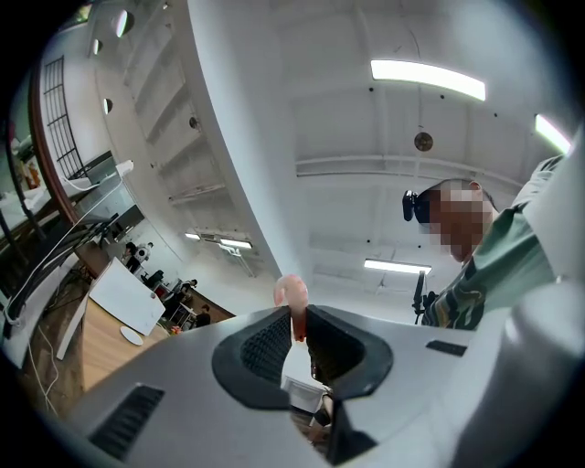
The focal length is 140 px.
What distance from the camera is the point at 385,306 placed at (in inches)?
110.69

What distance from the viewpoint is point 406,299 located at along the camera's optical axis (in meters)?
2.763

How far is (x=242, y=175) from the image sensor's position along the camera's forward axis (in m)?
1.219

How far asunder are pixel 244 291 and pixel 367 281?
3588mm

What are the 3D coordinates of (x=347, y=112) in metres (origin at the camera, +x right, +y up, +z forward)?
(0.753, 1.752, 1.496)

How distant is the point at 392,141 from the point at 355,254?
213.0 cm

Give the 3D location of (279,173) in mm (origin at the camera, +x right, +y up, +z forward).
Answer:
(-211, 873, 1800)

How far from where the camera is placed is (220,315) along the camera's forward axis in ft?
11.698

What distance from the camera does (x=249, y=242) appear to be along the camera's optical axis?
3.345 meters

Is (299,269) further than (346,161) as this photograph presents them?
Yes

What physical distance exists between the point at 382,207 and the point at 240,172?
2.211m

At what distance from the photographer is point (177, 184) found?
396.8 centimetres

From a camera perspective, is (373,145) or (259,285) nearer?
(373,145)

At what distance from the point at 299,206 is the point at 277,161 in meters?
0.930

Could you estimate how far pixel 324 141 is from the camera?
188.2 cm

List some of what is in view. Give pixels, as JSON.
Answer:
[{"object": "pink shrimp", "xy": [290, 293]}]

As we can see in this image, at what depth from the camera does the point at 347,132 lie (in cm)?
167.5

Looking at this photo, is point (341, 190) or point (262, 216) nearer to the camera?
point (262, 216)
